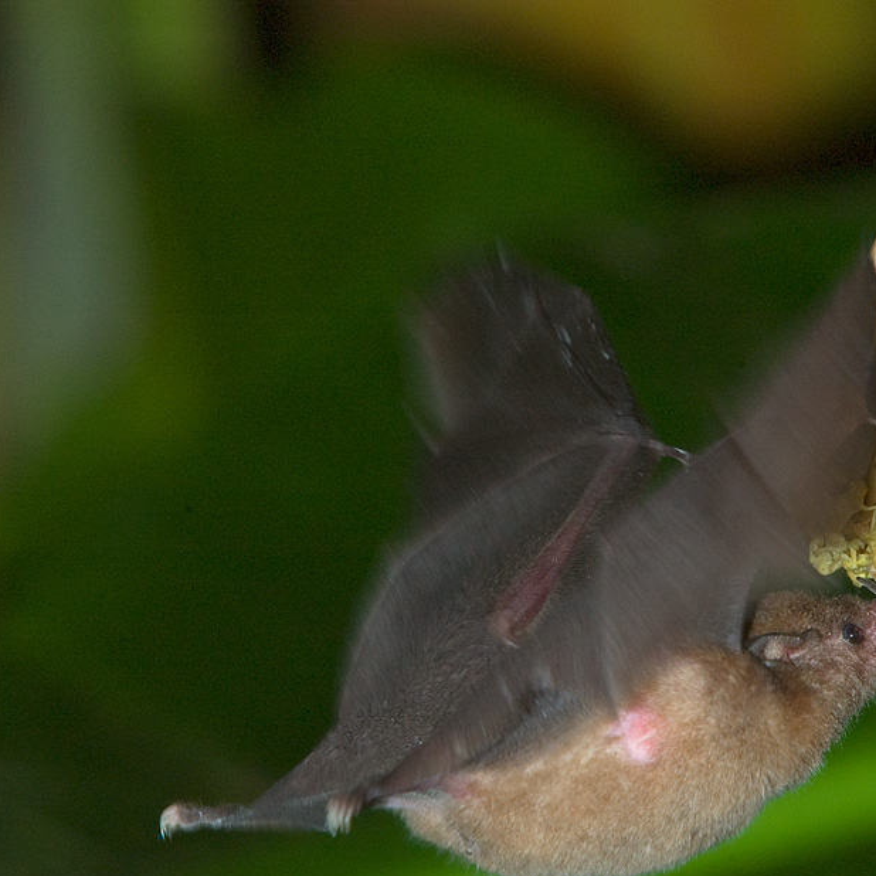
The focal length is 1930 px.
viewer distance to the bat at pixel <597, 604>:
199 millimeters.
